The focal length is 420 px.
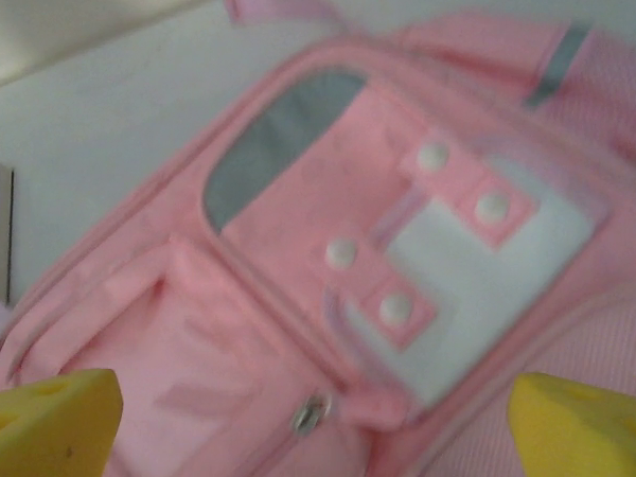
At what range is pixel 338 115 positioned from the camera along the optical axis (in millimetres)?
216

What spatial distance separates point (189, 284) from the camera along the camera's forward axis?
0.666 ft

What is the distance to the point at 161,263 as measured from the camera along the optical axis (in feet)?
0.672

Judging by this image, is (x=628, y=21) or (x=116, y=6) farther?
(x=116, y=6)

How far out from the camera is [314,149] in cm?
21.2

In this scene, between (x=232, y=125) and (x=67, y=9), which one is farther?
(x=67, y=9)

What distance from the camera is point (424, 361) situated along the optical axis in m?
0.167

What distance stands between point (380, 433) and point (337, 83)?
0.563 ft

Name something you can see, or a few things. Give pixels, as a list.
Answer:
- grey mesh window (274, 146)

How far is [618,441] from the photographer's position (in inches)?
2.53

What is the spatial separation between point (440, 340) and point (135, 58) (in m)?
0.402

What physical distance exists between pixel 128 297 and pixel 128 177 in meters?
0.174

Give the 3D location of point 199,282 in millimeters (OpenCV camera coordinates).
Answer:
(-57, 21, 200)

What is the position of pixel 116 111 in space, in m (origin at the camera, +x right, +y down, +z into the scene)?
(-0.190, -0.119, 0.385)

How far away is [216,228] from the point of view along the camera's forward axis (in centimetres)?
20.7

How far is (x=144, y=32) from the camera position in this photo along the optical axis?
42.5 centimetres

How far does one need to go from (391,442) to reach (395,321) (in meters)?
0.047

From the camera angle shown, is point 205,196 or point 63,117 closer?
point 205,196
